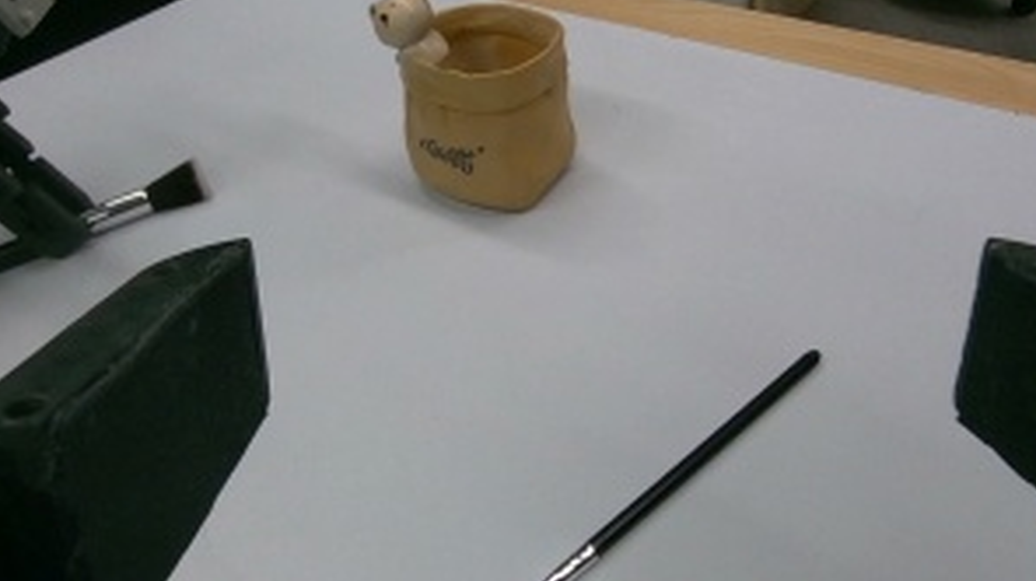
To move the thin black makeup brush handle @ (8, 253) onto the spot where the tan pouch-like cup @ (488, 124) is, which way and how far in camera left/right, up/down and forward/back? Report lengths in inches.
right: 9.4; up: 2.3; back: 1.3
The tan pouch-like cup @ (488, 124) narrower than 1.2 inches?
Nope.
